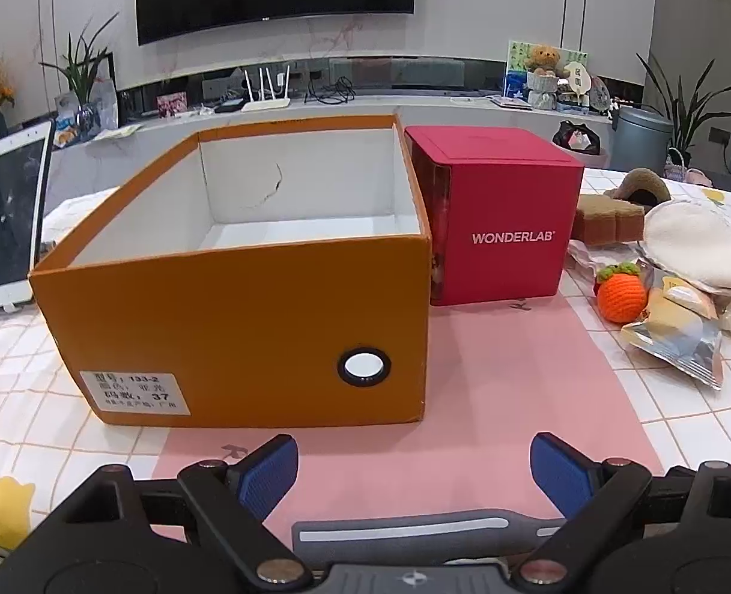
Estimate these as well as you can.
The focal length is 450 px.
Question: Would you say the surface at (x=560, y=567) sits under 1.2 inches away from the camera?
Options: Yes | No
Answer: No

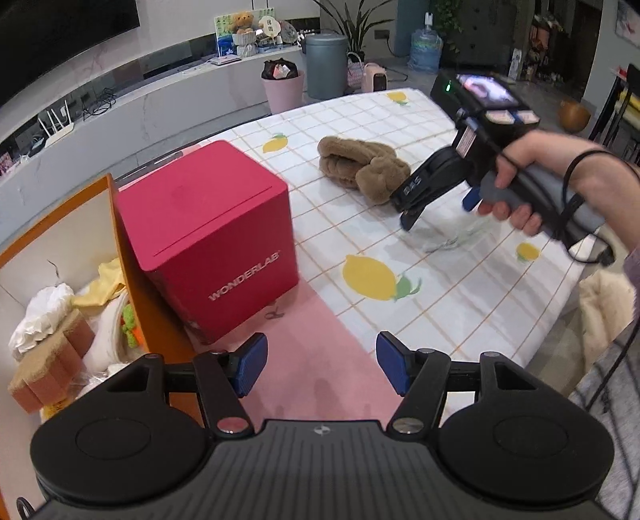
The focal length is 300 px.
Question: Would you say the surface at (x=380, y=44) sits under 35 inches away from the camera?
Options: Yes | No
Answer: No

